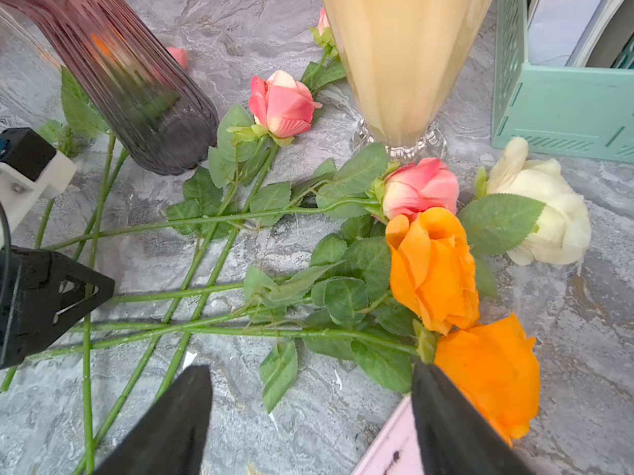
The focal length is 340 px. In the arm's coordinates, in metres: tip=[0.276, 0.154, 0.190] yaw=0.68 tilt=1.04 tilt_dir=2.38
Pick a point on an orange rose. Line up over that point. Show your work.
Orange rose: at (494, 372)
Where the gripper would land: (368, 404)
Gap right in the picture ≈ 0.076 m
Gap up in the picture ≈ 0.013 m
Picture right, in the arm's axes = (cos(yaw), sin(yaw)) = (cos(0.68), sin(0.68)) = (0.778, 0.629)
Picture up, in the arm's axes = (-sin(yaw), cos(yaw)) = (-0.629, 0.778)
Move = gap right × picture right + gap up × picture up = 0.076 × (0.778, 0.629) + 0.013 × (-0.629, 0.778) = (0.051, 0.058) m
New position = tip + move = (0.276, 0.154) + (0.051, 0.058) = (0.327, 0.212) m
Length of the move = √(0.051² + 0.058²) = 0.077 m
Lined up to begin with (within 0.02 m)? 0.077 ≥ 0.02, so no
